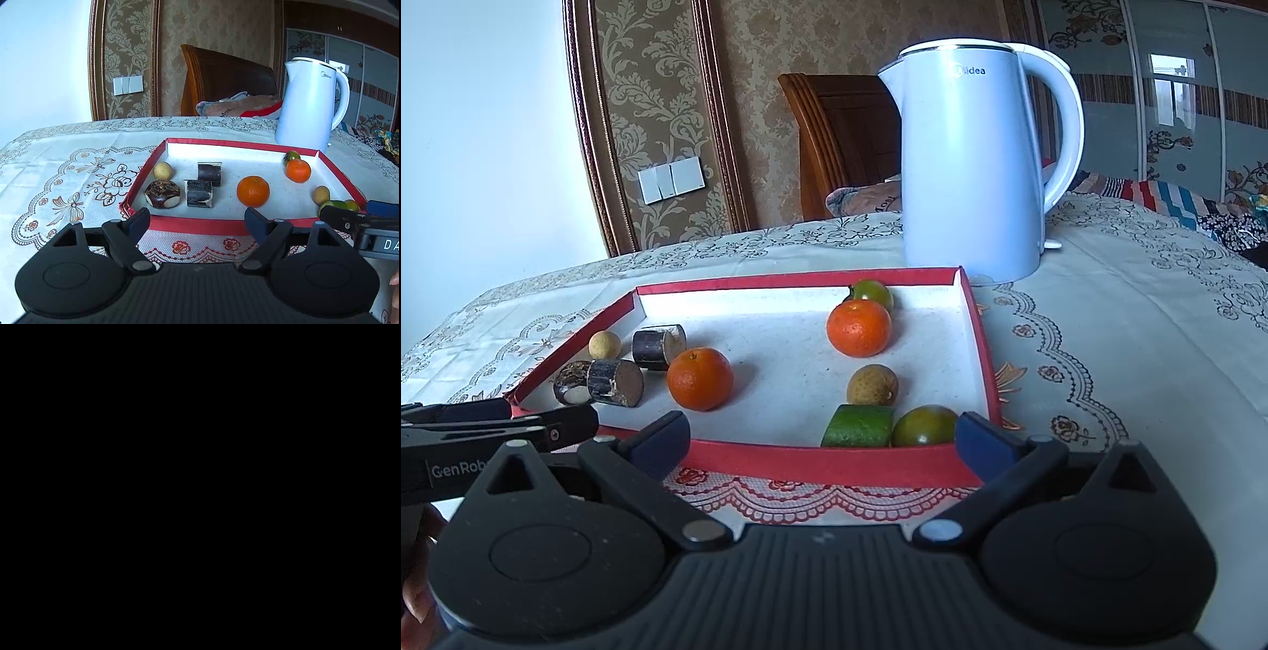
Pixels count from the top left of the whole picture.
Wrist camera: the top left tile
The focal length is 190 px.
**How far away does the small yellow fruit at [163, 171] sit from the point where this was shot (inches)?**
10.2 in

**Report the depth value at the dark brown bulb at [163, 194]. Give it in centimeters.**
21.5 cm

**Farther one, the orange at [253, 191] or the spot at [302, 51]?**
the spot at [302, 51]

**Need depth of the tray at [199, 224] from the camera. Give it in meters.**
0.178 m

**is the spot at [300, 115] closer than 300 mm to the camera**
no

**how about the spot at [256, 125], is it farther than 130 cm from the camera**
no

